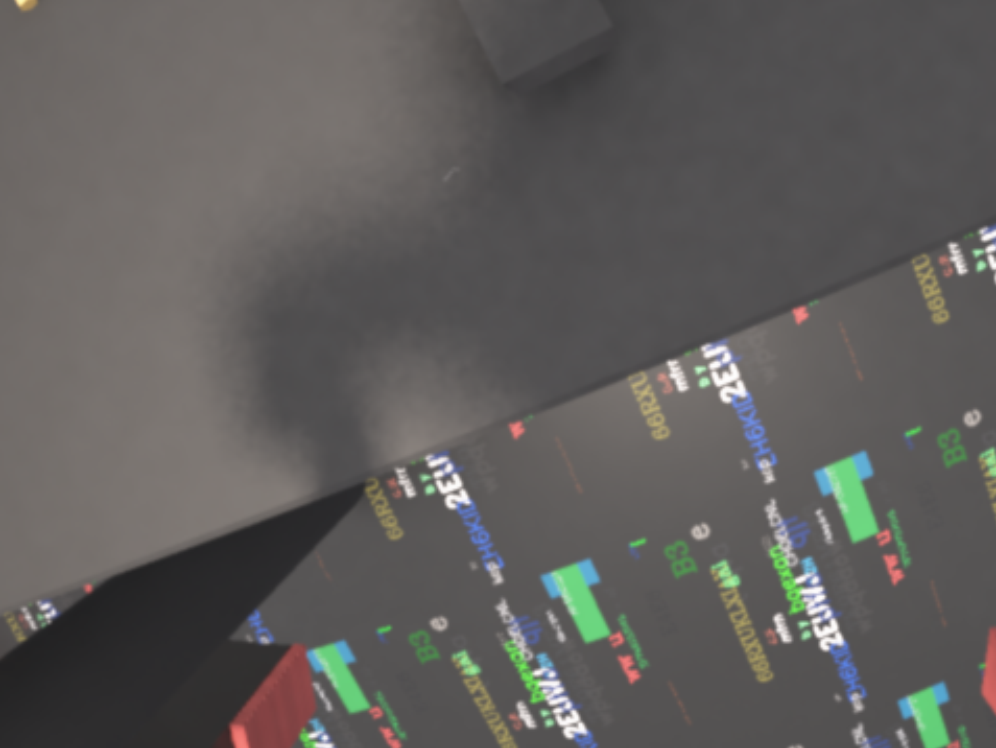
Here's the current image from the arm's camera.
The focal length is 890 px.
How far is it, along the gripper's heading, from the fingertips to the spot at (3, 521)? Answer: approx. 4.8 cm
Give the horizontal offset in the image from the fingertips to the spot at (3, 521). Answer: left: 15.5 cm
